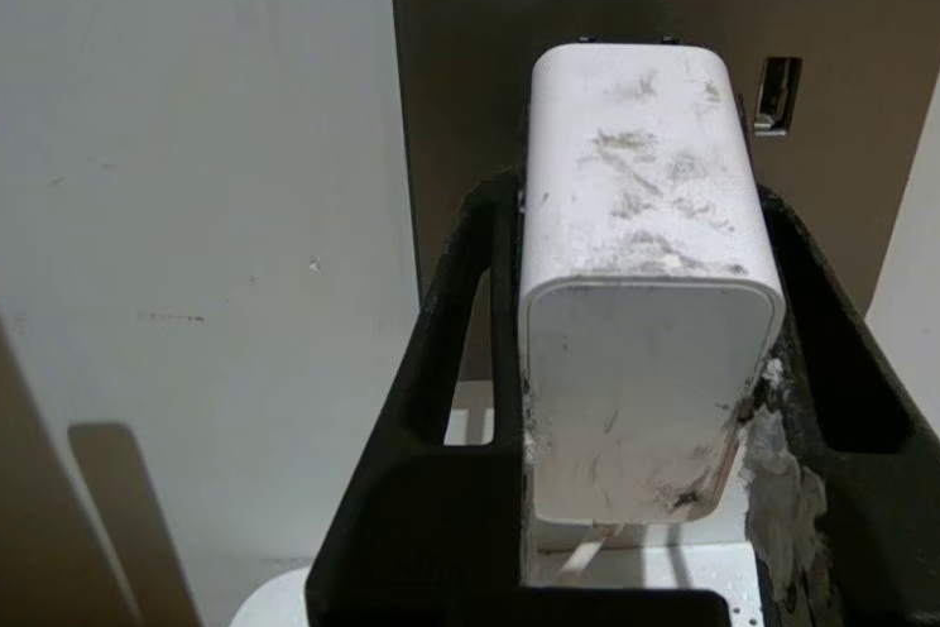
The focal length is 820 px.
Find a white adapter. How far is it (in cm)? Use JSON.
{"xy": [642, 274], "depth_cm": 9.0}
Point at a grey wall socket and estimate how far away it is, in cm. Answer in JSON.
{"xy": [879, 61], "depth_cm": 13.0}
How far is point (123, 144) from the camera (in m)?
0.141
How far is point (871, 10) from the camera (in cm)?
12.5
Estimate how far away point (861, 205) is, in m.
0.146
